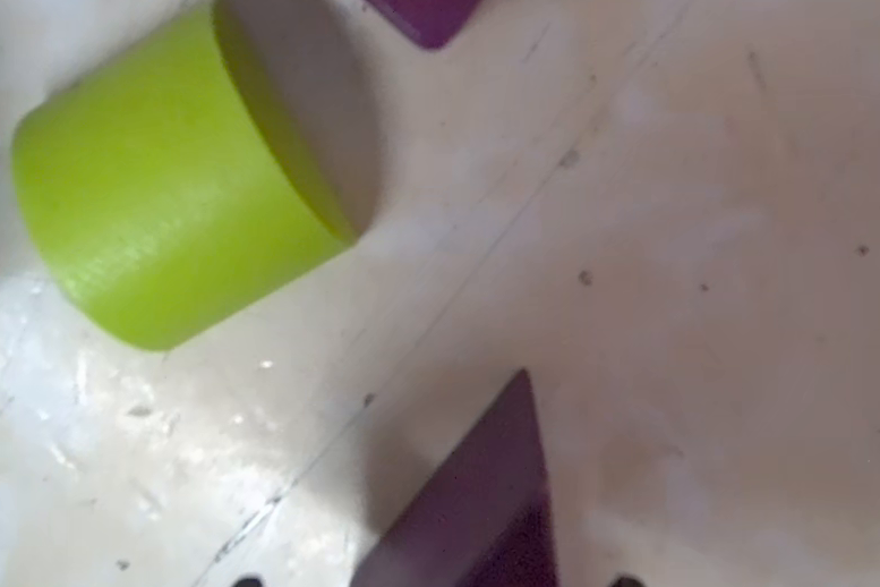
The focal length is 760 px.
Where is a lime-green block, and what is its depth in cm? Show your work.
Pixel: (178, 203)
Edge pixels: (101, 69), (236, 310)
Size in the image = √((236 − 101)² + (310 − 69)²) = 276 px
True size ≈ 3.2 cm
Depth = focal length × true size / size in the image = 760 × 3.2 / 276 = 8.8 cm
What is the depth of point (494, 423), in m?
0.104
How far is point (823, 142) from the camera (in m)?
0.101
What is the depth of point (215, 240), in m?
0.089
